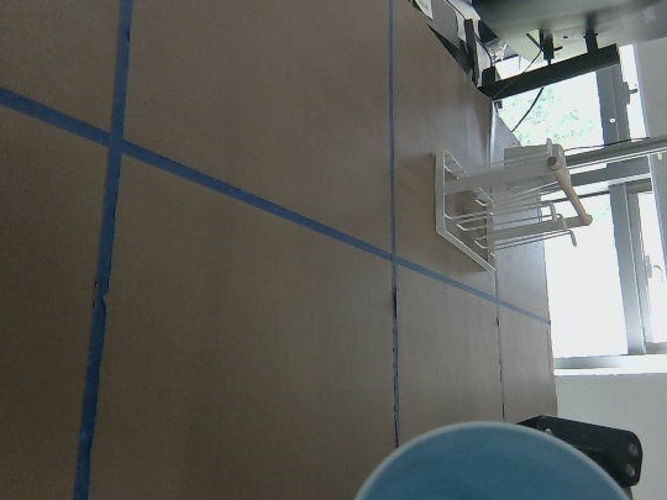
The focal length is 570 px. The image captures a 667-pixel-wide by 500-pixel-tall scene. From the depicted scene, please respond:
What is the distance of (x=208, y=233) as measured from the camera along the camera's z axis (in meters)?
0.446

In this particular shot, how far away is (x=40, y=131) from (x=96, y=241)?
72 millimetres

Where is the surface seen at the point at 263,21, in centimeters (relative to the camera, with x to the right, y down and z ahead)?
(-6.5, -21.3, 54.6)

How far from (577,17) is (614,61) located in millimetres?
126

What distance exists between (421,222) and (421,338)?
0.161 meters

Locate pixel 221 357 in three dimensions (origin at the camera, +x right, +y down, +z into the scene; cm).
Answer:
(-8.5, 8.2, 44.1)

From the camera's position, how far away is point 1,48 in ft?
1.091

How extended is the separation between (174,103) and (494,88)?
978mm

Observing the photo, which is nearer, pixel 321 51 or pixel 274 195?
pixel 274 195

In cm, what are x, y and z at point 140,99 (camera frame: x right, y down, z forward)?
(-13.5, -10.5, 41.1)

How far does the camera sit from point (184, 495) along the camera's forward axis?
0.393m

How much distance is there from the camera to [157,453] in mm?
380

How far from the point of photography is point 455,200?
91.3 cm

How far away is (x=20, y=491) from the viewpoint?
30.5 centimetres

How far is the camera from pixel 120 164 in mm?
389

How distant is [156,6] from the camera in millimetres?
435

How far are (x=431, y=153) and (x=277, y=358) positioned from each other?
47.4 centimetres

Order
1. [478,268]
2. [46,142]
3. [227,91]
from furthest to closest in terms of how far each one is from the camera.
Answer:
[478,268], [227,91], [46,142]

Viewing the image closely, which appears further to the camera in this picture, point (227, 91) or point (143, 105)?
point (227, 91)

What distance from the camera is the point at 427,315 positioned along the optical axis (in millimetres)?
772

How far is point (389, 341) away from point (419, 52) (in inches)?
17.77

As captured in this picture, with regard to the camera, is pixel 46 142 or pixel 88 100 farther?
pixel 88 100

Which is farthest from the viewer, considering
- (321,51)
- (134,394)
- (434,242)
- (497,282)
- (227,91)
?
(497,282)
